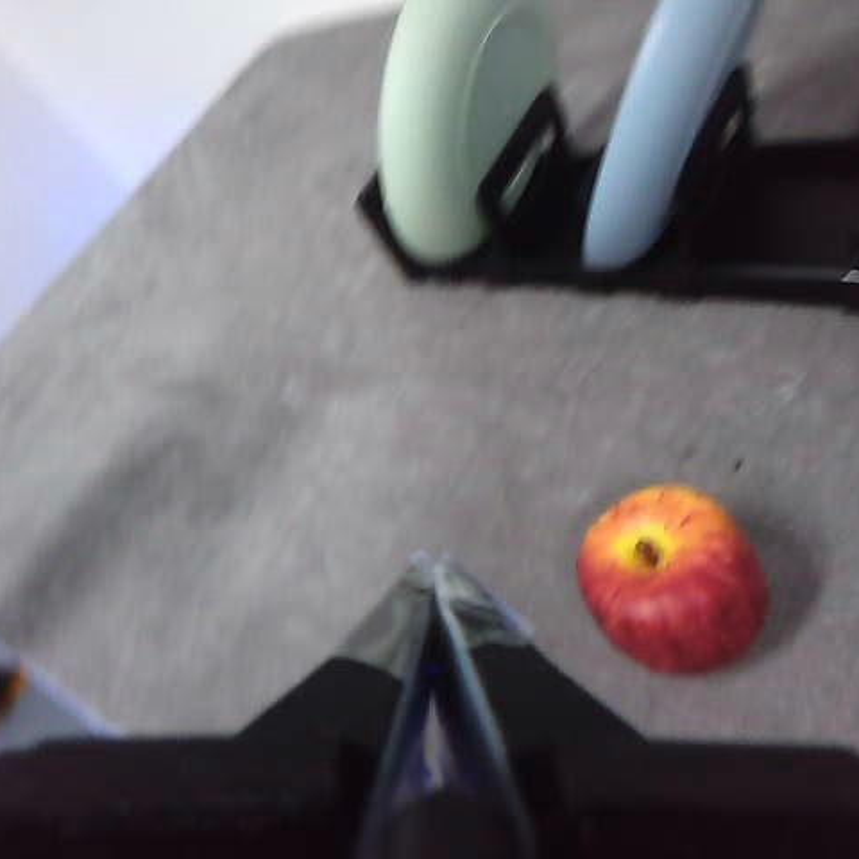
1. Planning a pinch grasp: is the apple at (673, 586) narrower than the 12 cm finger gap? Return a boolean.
True
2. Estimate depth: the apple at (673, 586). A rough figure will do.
30 cm
